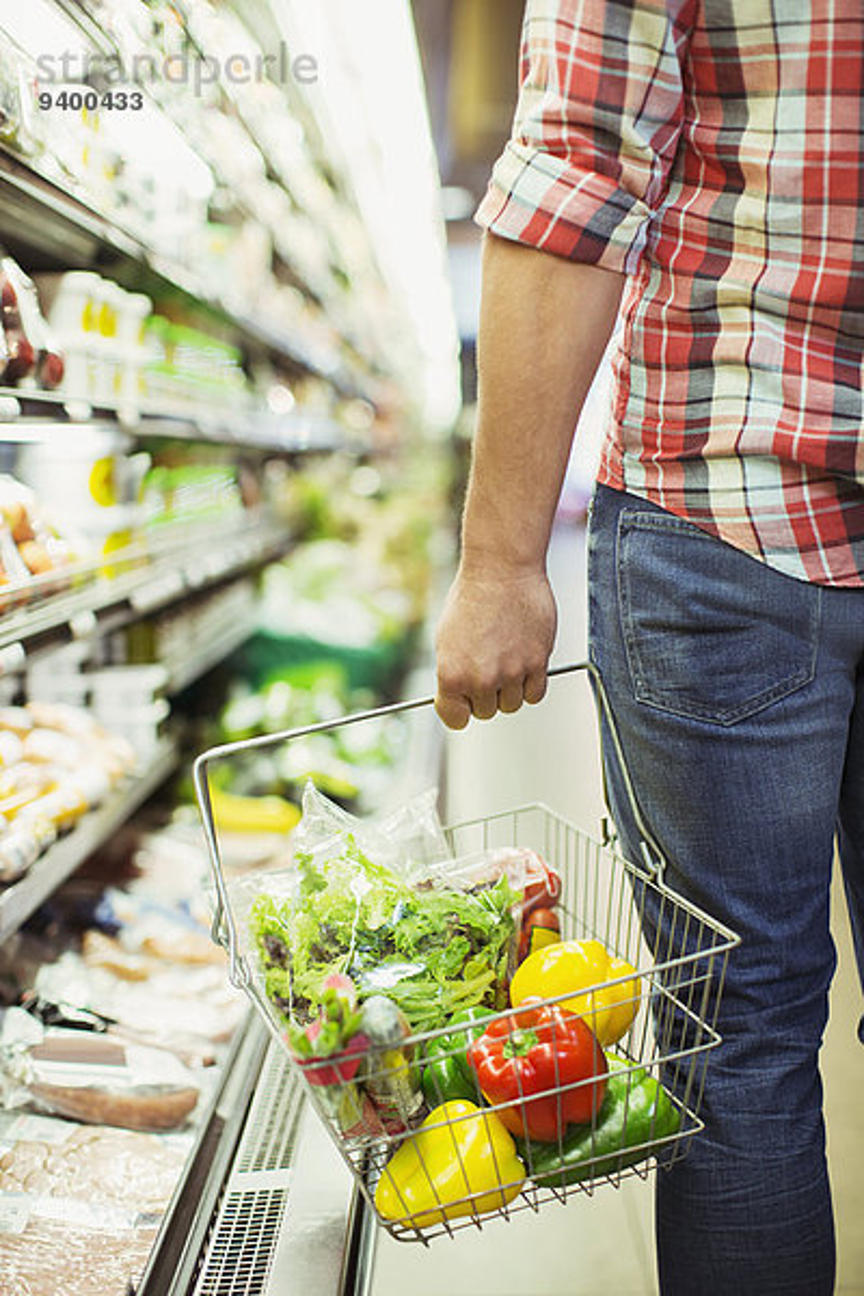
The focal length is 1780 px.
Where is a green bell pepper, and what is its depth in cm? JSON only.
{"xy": [612, 1130], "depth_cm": 120.2}
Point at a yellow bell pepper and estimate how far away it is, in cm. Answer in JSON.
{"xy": [450, 1169], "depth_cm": 117.8}
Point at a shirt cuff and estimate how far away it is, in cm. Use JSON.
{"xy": [564, 210], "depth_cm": 117.1}
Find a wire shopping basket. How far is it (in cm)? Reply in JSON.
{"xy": [528, 1053], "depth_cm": 117.6}
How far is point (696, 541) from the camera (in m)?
1.231
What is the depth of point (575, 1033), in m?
1.185
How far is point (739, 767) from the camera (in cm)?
122.9
